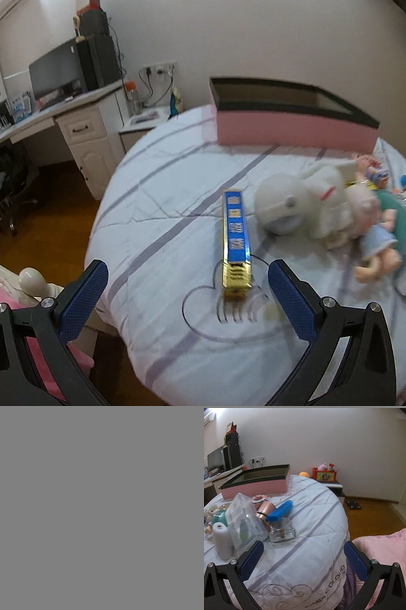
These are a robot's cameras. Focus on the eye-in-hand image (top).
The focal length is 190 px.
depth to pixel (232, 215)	0.13 metres
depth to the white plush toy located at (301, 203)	0.11 metres
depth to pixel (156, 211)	0.15 metres
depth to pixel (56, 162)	1.63 metres
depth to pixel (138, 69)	1.07 metres
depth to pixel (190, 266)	0.12 metres
